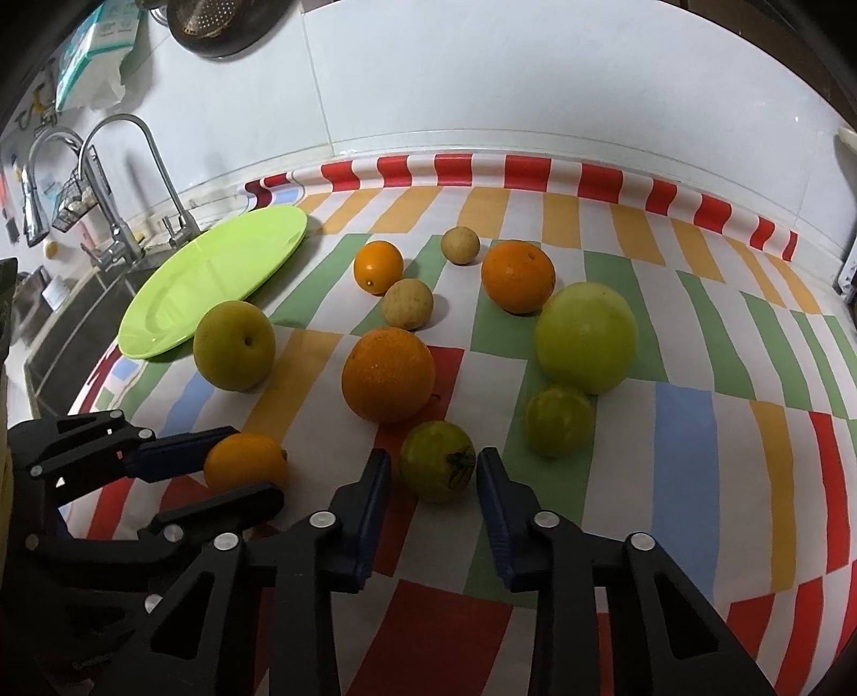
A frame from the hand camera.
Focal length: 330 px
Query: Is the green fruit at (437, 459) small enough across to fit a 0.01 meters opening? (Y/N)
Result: N.
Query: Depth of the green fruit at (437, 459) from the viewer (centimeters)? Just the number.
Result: 11.0
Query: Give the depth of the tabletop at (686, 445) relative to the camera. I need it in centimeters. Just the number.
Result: 11.8
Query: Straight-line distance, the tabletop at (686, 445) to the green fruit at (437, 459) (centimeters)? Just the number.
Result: 11.7
